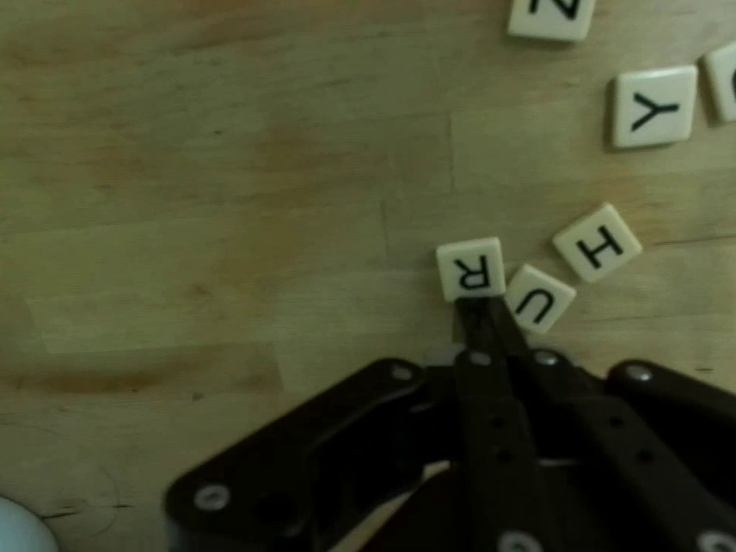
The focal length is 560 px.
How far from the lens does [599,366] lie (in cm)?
18.5

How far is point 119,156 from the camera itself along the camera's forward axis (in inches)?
6.46

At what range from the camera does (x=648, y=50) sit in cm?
14.0

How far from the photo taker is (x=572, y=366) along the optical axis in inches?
4.96

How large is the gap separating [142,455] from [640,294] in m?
0.190

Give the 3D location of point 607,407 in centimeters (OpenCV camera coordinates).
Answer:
(4.3, 2.4, 10.0)

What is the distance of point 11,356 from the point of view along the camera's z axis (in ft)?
0.665

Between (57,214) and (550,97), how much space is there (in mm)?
148

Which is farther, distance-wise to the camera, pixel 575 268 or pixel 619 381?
pixel 575 268

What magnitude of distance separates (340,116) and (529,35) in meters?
0.052

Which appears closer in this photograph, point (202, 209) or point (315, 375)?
point (202, 209)

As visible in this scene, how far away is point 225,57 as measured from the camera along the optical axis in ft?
0.488

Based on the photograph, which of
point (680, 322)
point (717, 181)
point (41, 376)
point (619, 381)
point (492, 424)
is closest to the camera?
point (492, 424)

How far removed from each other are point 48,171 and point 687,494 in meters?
0.176

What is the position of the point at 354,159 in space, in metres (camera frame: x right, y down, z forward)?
(-0.004, -0.033, 0.159)

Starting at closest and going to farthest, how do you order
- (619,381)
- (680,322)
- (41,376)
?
1. (619,381)
2. (680,322)
3. (41,376)

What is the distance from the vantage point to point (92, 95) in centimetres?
15.6

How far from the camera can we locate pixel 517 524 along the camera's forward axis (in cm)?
7.1

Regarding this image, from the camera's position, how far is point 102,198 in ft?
0.560

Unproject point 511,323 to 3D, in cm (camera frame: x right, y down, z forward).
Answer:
(3.8, 1.3, 14.8)

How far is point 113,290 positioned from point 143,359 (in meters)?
0.028

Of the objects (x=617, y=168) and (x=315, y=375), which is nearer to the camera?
(x=617, y=168)

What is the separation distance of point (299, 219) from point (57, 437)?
0.138m
